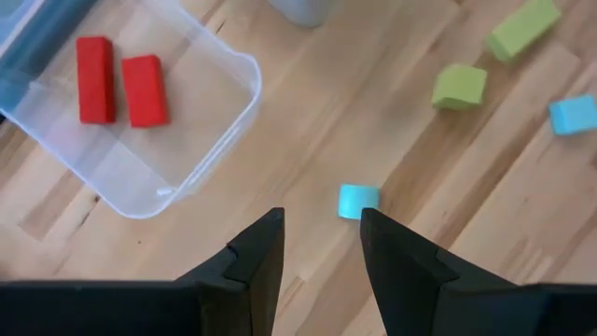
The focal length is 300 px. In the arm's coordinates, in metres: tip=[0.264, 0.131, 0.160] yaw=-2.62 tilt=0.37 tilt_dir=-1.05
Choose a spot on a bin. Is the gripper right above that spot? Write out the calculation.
Bin: at (238, 70)
Spot straight below the gripper: (312, 196)
Gap right in the image ≈ -0.069 m
Gap up in the image ≈ 0.118 m
Image right, in the arm's axes = (cos(yaw), sin(yaw)) = (cos(-2.62), sin(-2.62)) = (-0.867, -0.498)
Image up, in the arm's axes = (-sin(yaw), cos(yaw)) = (0.498, -0.867)
Move = gap right × image right + gap up × image up = -0.069 × (-0.867, -0.498) + 0.118 × (0.498, -0.867) = (0.119, -0.068) m
Target = tip + move = (0.264, 0.131) + (0.119, -0.068) = (0.383, 0.063) m
Distance to move = √(0.119² + (-0.068)²) = 0.137 m
Lined up (within 0.02 m)? 0.137 ≥ 0.02, so no
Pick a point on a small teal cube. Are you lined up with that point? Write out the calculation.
Small teal cube: at (358, 200)
Spot straight below the gripper: (312, 196)
Gap right in the image ≈ 0.041 m
Gap up in the image ≈ -0.003 m
Image right, in the arm's axes = (cos(yaw), sin(yaw)) = (cos(-2.62), sin(-2.62)) = (-0.867, -0.498)
Image up, in the arm's axes = (-sin(yaw), cos(yaw)) = (0.498, -0.867)
Move = gap right × image right + gap up × image up = 0.041 × (-0.867, -0.498) + (-0.003) × (0.498, -0.867) = (-0.037, -0.018) m
Target = tip + move = (0.264, 0.131) + (-0.037, -0.018) = (0.227, 0.113) m
Distance to move = √((-0.037)² + (-0.018)²) = 0.041 m
Lined up (within 0.02 m)? 0.041 ≥ 0.02, so no
